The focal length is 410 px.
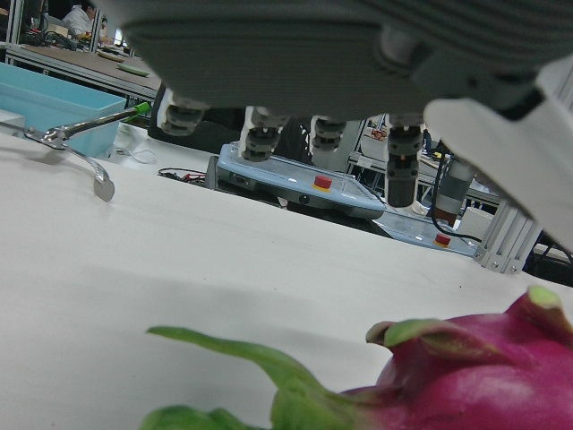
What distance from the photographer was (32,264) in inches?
11.13

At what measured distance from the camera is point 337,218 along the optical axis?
0.695 meters

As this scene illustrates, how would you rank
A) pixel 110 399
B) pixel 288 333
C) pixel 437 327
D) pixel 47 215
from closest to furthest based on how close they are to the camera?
pixel 437 327, pixel 110 399, pixel 288 333, pixel 47 215

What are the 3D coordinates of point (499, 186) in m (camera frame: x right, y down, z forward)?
(0.044, -0.006, 0.087)

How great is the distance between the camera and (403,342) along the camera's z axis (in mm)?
132

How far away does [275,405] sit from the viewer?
12.2 centimetres

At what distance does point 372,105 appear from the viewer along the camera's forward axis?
95 mm

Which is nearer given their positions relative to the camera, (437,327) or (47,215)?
(437,327)

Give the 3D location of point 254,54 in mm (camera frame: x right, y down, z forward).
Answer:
(-7, -32, 84)

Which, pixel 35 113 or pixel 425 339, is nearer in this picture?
pixel 425 339

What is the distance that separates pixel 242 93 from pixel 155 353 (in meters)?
0.193

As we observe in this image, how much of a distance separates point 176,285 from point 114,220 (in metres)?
0.113

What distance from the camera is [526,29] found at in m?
0.064

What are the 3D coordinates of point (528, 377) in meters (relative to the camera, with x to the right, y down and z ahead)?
(0.064, 0.044, 0.110)

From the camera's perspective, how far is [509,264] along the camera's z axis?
595mm

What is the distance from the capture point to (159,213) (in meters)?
0.423

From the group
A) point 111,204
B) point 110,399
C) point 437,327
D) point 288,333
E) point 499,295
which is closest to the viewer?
point 437,327

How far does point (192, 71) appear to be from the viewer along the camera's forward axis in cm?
8.8

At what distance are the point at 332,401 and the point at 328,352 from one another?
175 millimetres

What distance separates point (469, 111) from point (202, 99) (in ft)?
0.188

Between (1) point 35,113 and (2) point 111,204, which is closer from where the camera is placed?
(2) point 111,204

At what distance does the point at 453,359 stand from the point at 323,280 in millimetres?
281

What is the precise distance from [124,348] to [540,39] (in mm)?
241
